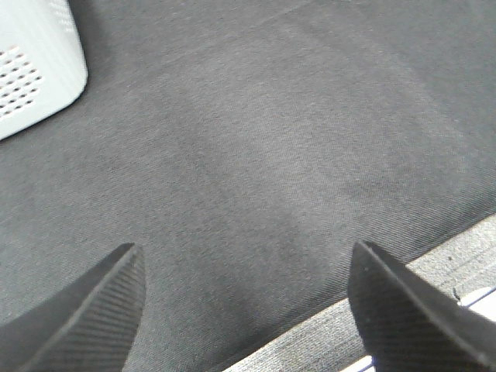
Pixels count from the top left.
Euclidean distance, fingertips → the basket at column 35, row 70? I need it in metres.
around 0.309m

